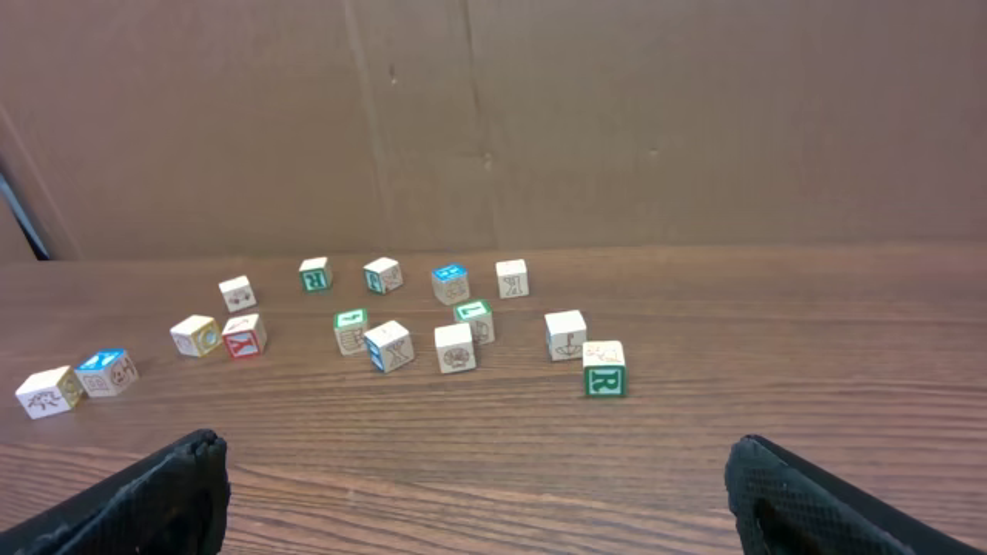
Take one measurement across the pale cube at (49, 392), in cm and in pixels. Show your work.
True size ≈ 3.8 cm
Edge pixels: (44, 372), (55, 414)
Apparent size = sqrt((55 - 44)^2 + (414 - 372)^2) = 43 px
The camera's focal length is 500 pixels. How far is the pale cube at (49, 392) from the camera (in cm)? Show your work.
Depth = focal length * true size / apparent size = 500 * 3.8 / 43 = 44.2 cm
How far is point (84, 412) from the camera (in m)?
0.437
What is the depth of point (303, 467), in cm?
34.6
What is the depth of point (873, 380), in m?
0.351
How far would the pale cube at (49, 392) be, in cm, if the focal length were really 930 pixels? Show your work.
Depth = focal length * true size / apparent size = 930 * 3.8 / 43 = 82.2 cm
